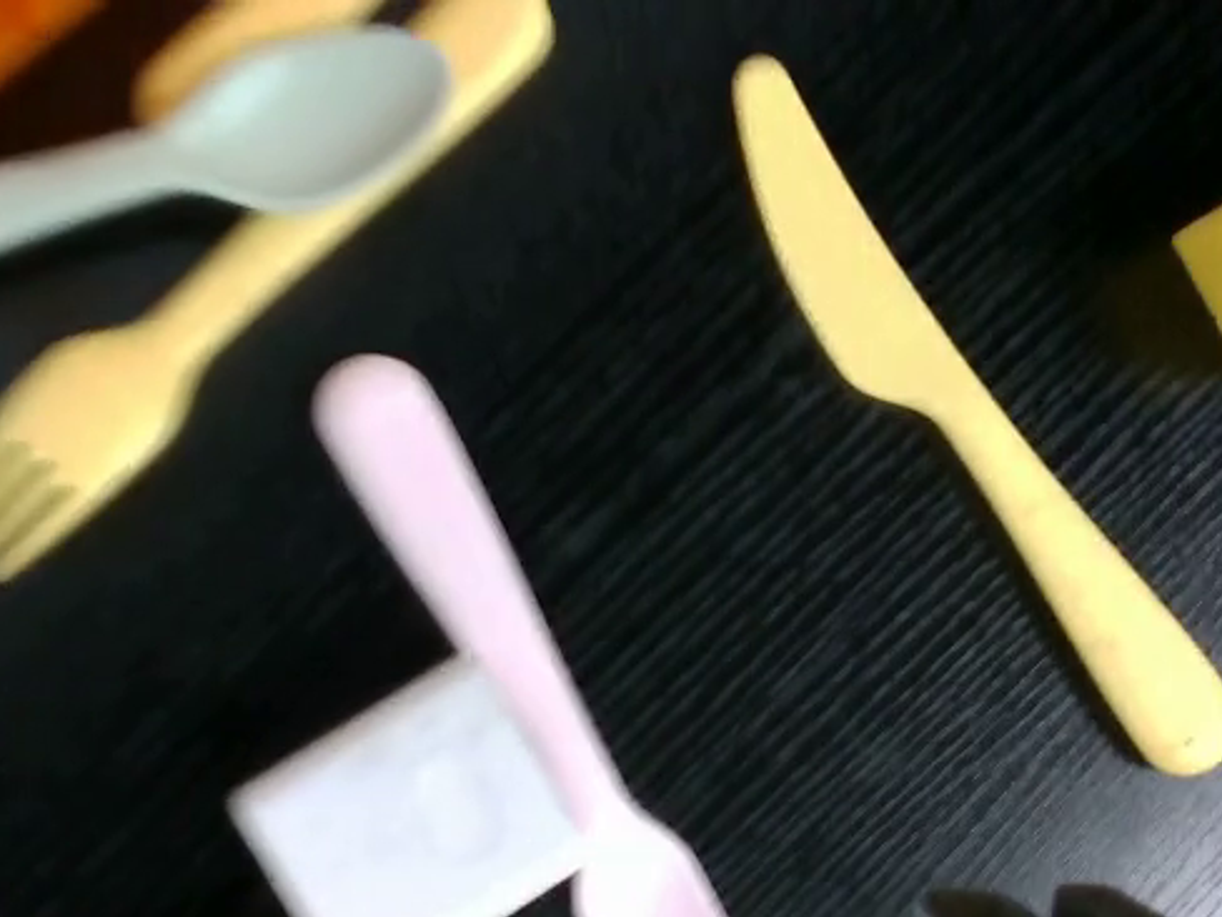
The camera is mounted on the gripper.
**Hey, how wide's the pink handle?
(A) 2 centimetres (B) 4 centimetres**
A

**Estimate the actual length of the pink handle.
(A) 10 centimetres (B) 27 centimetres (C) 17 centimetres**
A

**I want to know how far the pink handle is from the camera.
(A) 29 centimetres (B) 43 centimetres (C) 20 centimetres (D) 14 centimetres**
A

